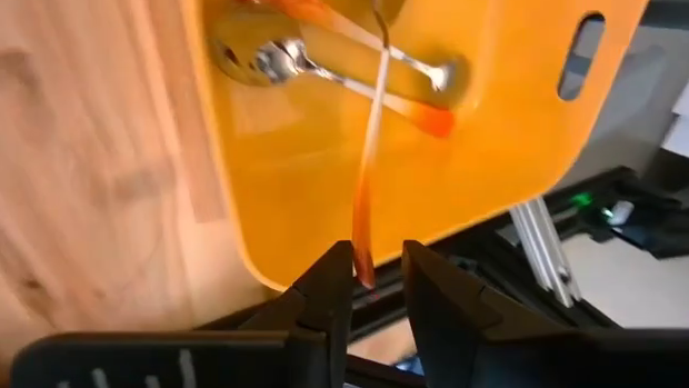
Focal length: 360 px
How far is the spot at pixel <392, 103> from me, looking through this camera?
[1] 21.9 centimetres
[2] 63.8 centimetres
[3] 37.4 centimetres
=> 1
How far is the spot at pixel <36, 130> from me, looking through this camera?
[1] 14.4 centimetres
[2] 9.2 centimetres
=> 1
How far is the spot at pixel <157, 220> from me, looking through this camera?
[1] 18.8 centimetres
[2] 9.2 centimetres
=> 1
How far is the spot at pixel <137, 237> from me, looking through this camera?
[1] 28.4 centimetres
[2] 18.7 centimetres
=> 2
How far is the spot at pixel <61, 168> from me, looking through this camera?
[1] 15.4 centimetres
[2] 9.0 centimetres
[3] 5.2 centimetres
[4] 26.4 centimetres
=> 1
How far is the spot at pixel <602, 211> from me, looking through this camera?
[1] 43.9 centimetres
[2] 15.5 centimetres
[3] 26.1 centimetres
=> 1
